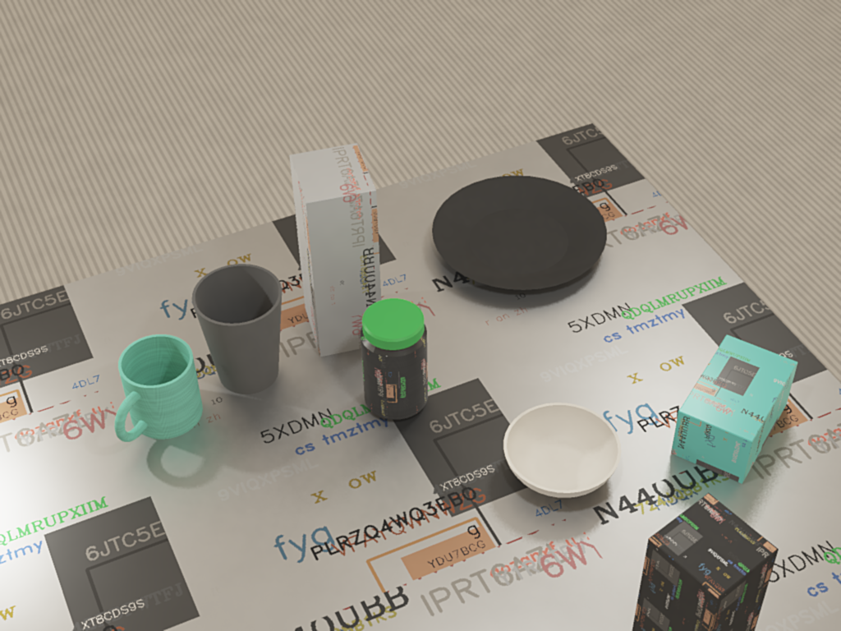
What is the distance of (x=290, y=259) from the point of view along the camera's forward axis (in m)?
1.519

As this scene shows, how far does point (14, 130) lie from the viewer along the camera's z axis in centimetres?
326.0

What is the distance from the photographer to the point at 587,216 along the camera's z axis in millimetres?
1542

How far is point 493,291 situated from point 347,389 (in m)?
0.212

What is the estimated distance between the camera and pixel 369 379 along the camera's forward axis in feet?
4.300

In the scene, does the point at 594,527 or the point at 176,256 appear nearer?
the point at 594,527

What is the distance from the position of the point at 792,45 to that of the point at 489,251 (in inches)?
88.31

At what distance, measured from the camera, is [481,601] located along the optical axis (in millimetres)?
1190

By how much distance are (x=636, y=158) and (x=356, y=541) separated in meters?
2.076

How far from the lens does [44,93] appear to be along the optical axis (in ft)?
11.057

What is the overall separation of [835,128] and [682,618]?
244.1 cm

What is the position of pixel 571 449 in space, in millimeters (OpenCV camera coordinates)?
(148, 132, 1308)

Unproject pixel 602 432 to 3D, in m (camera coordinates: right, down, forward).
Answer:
(0.177, 0.114, 1.299)

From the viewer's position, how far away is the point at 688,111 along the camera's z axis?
129.05 inches

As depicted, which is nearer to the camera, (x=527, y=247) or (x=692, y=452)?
(x=692, y=452)

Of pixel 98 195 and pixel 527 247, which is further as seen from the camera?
pixel 98 195

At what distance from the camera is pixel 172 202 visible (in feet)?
10.020
